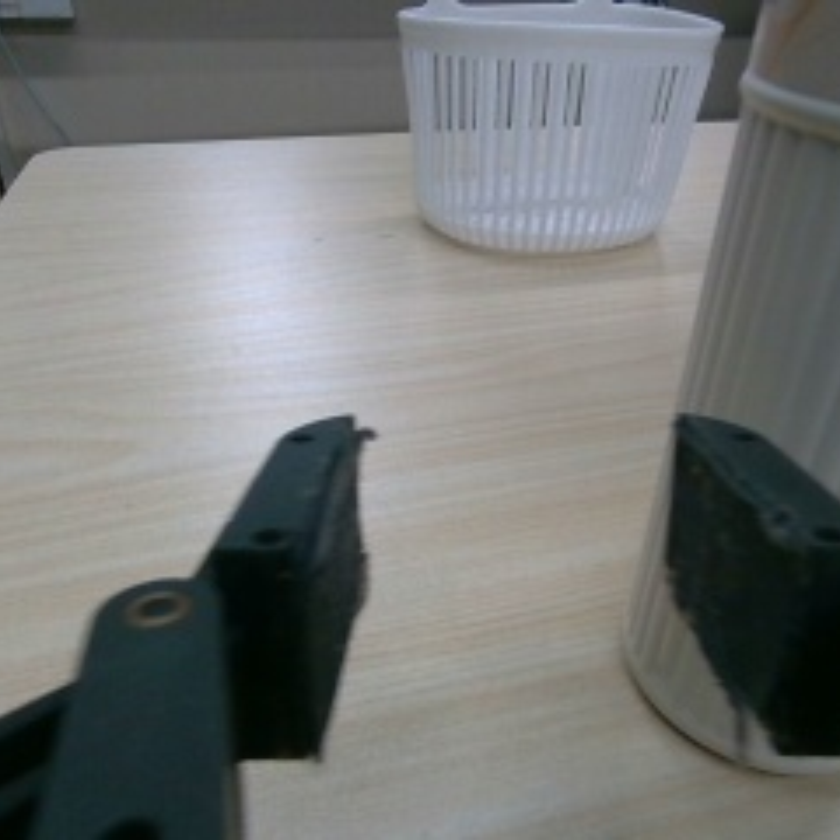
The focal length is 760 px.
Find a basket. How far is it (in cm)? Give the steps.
Position in the image: (554, 85)
Opposite edges: (411, 126), (691, 126)
Span in the image = 691 − 411 = 280 px
Actual span ≈ 12.2 cm
Distance from the camera = focal length × actual span / span in the image = 760 × 12.2 / 280 = 33.1 cm
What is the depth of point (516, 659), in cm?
16.6
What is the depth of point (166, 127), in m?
1.51
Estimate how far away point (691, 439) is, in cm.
9.4
